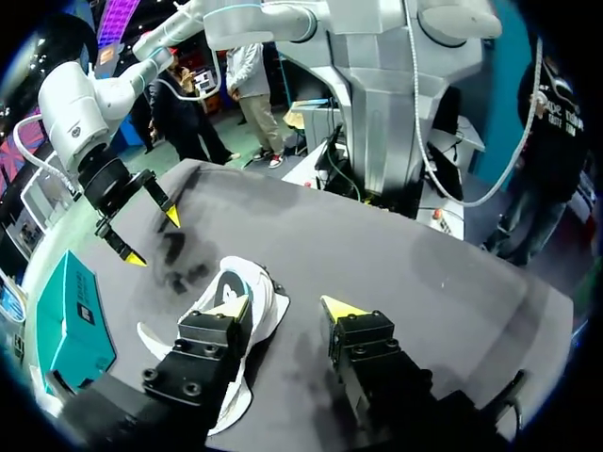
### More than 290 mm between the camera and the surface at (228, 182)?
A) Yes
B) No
A

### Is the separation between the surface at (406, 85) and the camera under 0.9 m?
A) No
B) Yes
B

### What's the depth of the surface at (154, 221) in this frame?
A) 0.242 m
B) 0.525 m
B

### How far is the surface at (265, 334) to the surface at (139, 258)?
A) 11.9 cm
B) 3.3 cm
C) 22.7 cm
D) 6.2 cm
C

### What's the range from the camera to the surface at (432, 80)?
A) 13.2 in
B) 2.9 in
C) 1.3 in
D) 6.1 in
A

